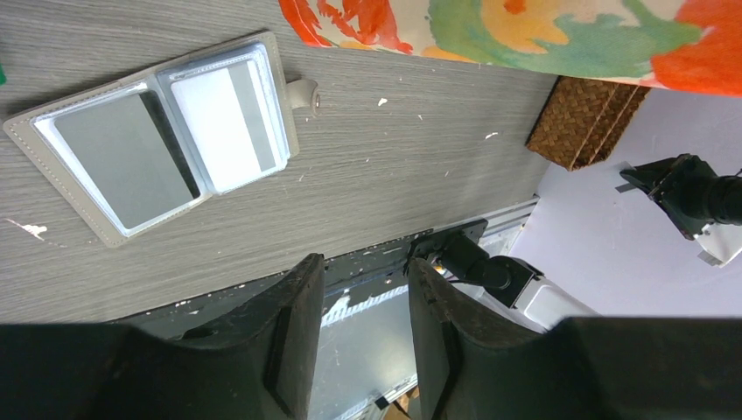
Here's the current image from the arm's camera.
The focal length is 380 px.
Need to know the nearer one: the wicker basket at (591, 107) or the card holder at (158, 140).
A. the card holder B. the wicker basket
A

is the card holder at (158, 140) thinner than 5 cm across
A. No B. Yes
A

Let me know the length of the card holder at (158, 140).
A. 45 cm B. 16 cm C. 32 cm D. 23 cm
B

